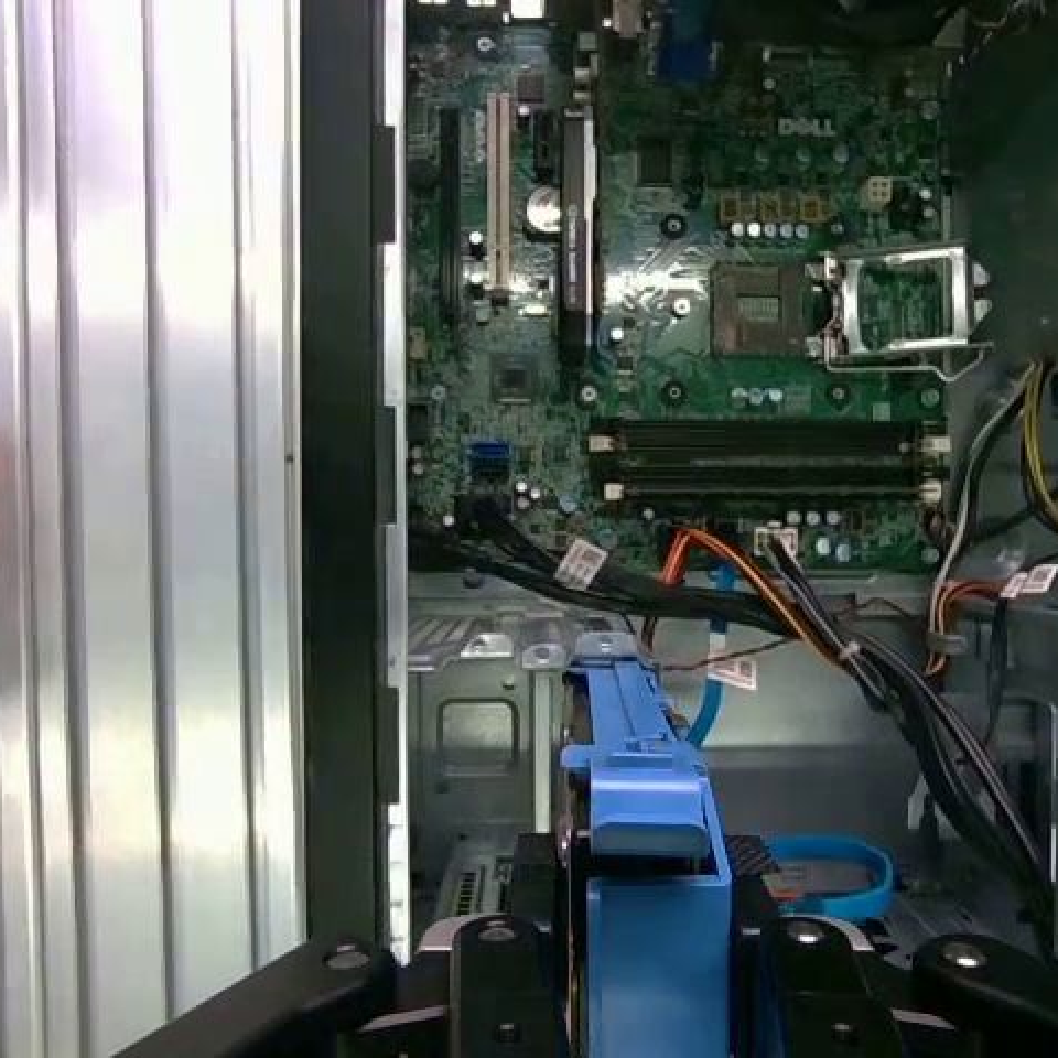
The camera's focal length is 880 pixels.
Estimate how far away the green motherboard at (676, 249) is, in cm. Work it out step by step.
Actual span ≈ 21.1 cm
Endpoints: (665, 546), (683, 77)
Span in the image = √((683 − 665)² + (546 − 77)²) = 469 px
Distance = focal length × actual span ÷ span in the image = 880 × 21.1 ÷ 469 = 39.6 cm
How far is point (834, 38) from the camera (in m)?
0.336
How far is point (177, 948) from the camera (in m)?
0.401
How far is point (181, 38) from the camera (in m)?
0.398
